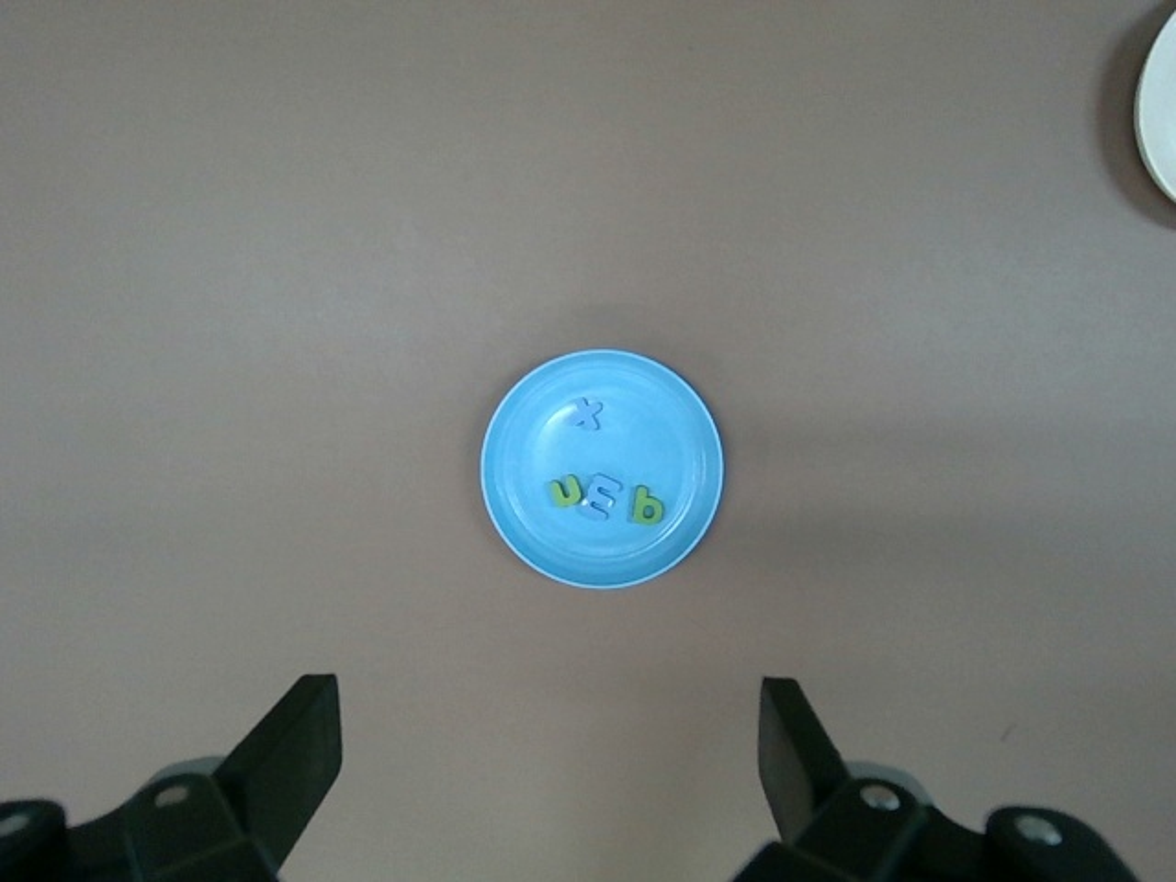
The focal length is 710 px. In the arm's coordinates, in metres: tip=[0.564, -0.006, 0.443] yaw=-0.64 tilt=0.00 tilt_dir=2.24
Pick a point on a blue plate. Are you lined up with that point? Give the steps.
Blue plate: at (601, 451)
Spot straight below the gripper: (584, 476)
Gap right in the image ≈ 0.015 m
Gap up in the image ≈ 0.022 m
Image right, in the arm's axes = (cos(yaw), sin(yaw)) = (cos(-0.64), sin(-0.64)) = (0.802, -0.597)
Image up, in the arm's axes = (-sin(yaw), cos(yaw)) = (0.597, 0.802)
Move = gap right × image right + gap up × image up = 0.015 × (0.802, -0.597) + 0.022 × (0.597, 0.802) = (0.025, 0.009) m
Goal = tip + move = (0.564, -0.006) + (0.025, 0.009) = (0.589, 0.003) m
Distance to move = √(0.025² + 0.009²) = 0.027 m
Lined up (within 0.02 m)? 0.027 ≥ 0.02, so no
